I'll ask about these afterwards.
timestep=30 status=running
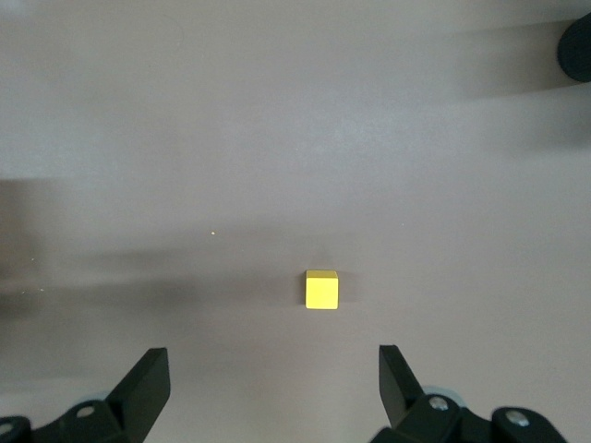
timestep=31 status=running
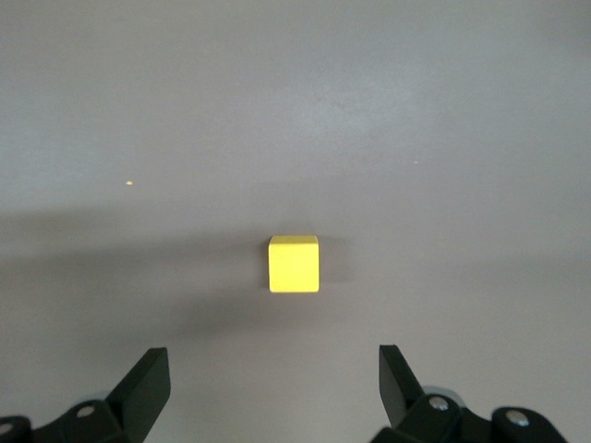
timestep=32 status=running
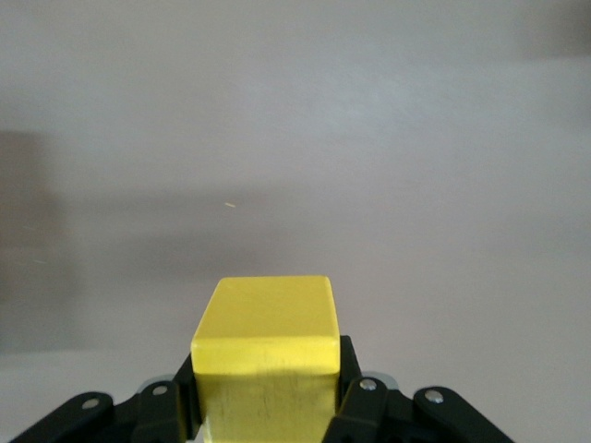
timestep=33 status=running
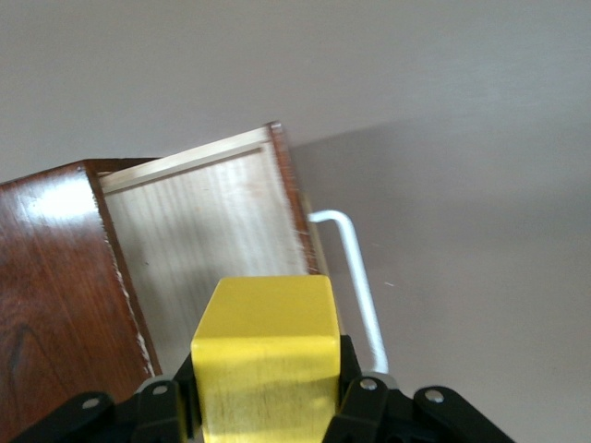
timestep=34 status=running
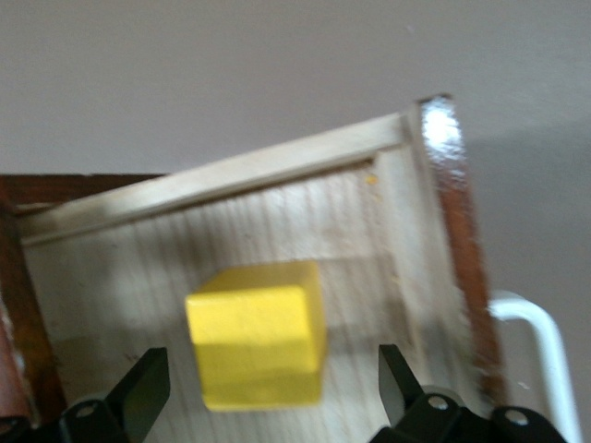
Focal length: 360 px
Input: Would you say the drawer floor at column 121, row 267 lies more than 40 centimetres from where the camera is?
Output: no
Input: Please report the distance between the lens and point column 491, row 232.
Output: Its depth is about 28.3 centimetres.
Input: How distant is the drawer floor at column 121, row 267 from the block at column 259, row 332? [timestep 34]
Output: approx 9.2 centimetres
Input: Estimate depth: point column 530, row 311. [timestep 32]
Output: That's 56.0 centimetres.
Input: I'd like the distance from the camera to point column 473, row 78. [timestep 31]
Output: Roughly 37.2 centimetres from the viewpoint.
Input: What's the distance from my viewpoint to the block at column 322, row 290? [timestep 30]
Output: Maybe 55.4 centimetres.
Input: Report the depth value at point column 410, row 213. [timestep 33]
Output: Estimated at 44.2 centimetres.
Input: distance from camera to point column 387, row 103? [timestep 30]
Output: Its depth is about 56.3 centimetres.
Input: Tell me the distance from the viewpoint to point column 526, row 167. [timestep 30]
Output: Roughly 57.0 centimetres.
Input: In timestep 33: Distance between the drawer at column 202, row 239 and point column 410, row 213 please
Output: I'd say 26.7 centimetres.
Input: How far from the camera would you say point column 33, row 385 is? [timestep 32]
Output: That's 60.9 centimetres.
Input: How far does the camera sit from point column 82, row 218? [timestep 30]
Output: It's about 59.8 centimetres away.
